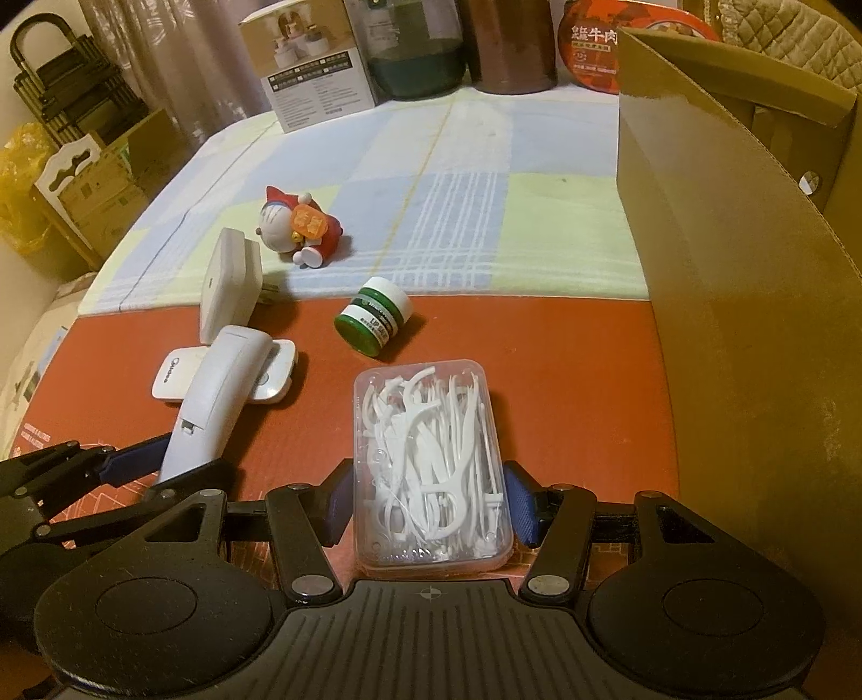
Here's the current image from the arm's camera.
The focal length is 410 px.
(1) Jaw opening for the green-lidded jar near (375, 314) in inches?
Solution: 1.6
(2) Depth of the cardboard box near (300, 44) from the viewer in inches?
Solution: 13.7
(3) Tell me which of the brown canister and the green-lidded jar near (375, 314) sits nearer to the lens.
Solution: green-lidded jar
